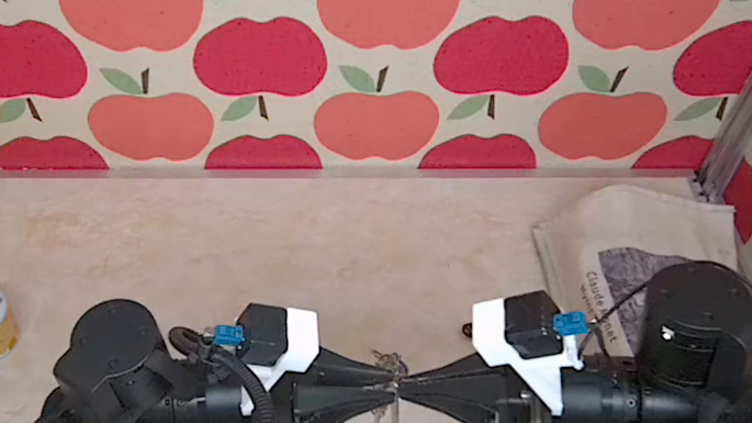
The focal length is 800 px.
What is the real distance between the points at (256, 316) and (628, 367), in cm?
25.6
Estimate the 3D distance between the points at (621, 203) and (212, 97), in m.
0.591
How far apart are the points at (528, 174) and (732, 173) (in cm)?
30.8
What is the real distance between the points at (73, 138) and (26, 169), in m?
0.104
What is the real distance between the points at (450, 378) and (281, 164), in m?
0.761
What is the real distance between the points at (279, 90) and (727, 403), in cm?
82.4
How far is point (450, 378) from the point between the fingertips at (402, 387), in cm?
3.8
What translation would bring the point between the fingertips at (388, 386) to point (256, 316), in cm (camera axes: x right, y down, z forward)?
-9.7, -5.0, 0.2
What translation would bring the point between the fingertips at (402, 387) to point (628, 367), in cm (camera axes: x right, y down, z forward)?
14.1, -2.1, -5.0
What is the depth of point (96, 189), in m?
1.229
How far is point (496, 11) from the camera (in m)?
1.081
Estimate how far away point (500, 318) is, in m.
0.480
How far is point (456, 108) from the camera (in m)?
1.201
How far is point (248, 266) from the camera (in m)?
1.131
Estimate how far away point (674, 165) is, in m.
1.230
